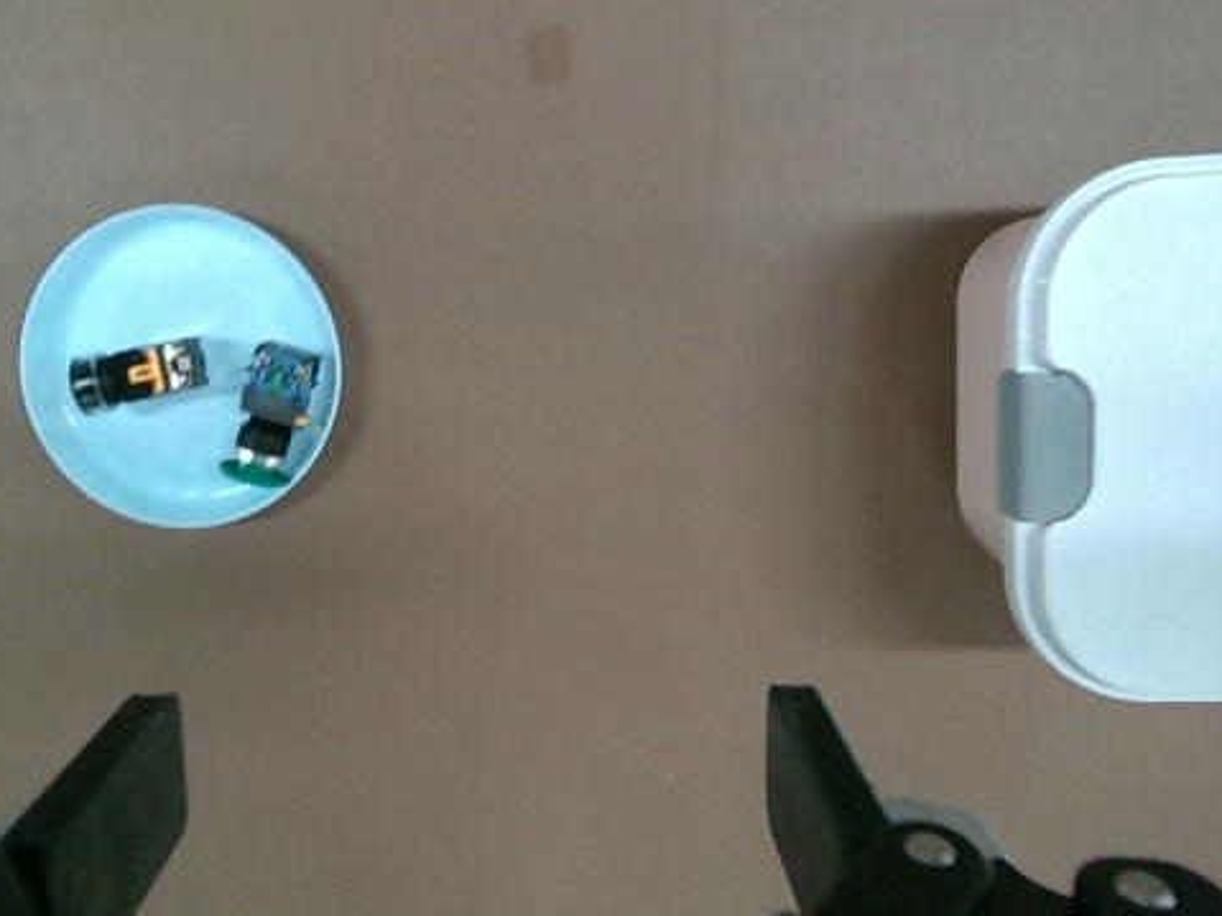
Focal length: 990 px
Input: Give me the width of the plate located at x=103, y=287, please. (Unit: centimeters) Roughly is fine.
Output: 19 cm.
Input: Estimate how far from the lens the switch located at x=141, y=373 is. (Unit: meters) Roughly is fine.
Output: 0.55 m.
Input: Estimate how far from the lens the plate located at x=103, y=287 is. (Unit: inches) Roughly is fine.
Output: 23 in.
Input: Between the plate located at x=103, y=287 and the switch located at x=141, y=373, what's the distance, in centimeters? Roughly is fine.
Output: 6 cm.
